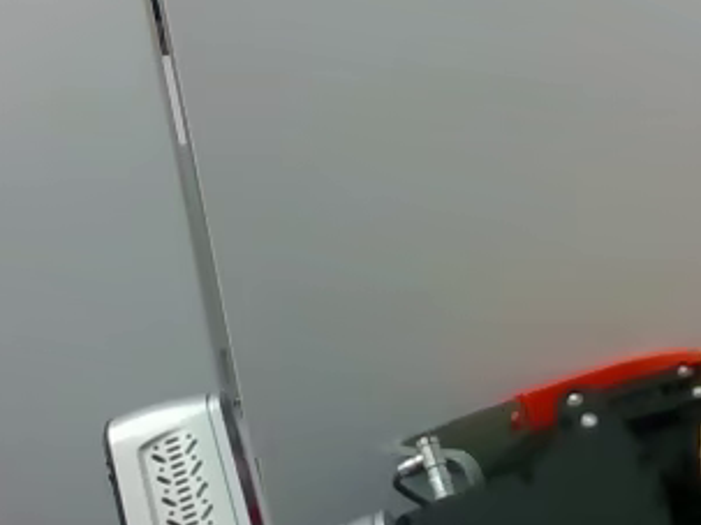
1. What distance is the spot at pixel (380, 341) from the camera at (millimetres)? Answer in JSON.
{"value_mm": 768}
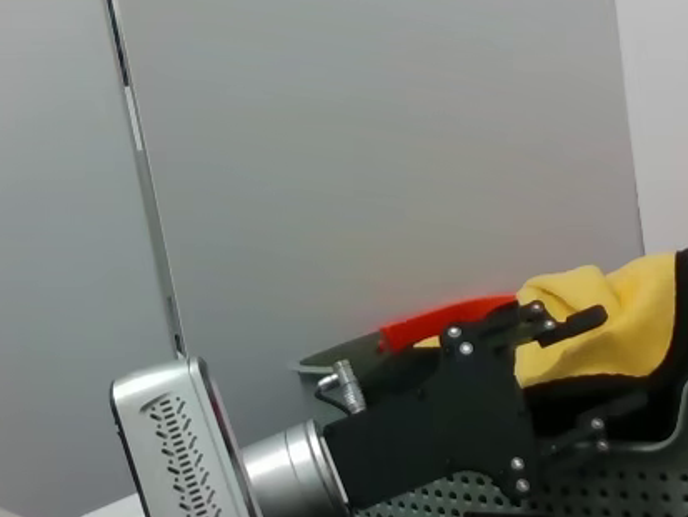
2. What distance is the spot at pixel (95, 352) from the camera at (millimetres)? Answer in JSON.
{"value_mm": 741}
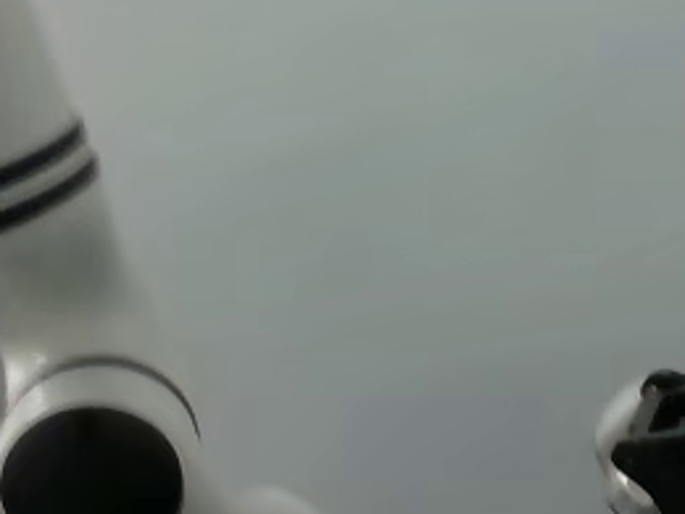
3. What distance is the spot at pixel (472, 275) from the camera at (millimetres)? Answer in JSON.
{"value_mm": 824}
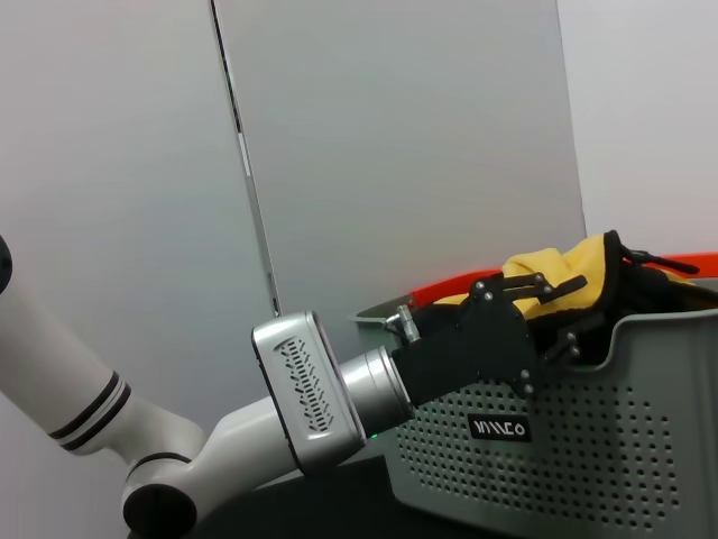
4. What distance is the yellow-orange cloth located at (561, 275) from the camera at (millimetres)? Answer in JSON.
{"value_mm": 504}
